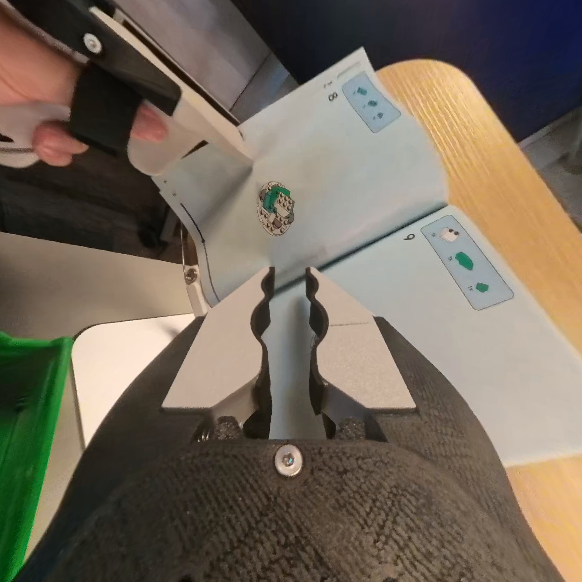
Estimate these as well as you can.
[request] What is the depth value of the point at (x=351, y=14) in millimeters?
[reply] roughly 770 mm
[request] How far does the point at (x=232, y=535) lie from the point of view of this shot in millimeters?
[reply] roughly 41 mm
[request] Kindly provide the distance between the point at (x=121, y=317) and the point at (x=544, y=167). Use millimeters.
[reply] roughly 5474 mm
